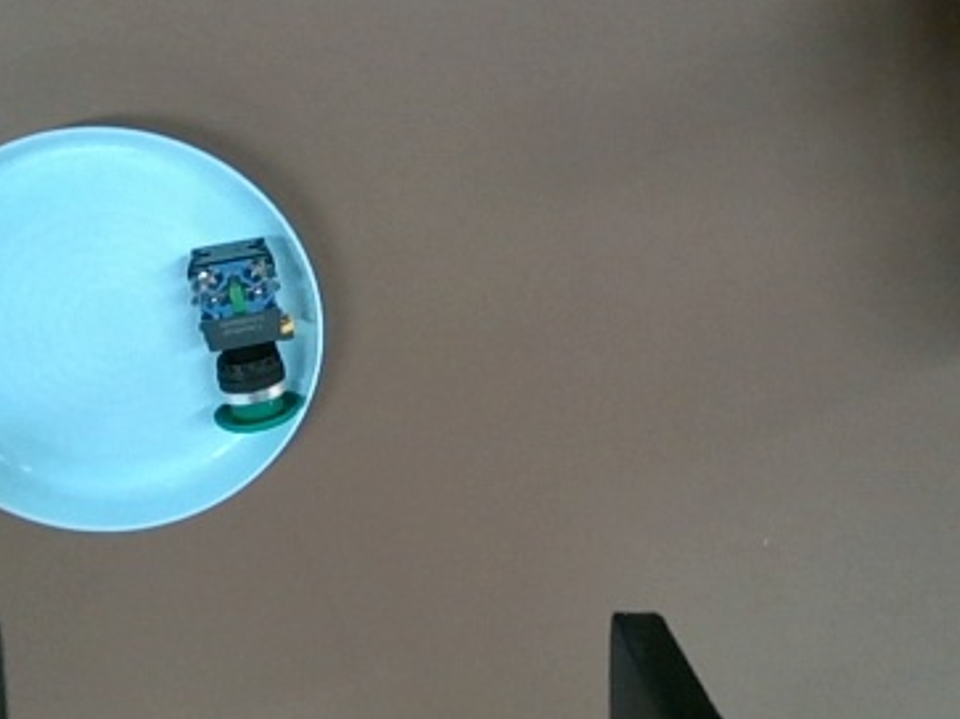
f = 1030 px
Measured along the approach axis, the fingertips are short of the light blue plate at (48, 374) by 28.9 cm.
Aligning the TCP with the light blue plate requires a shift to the left.
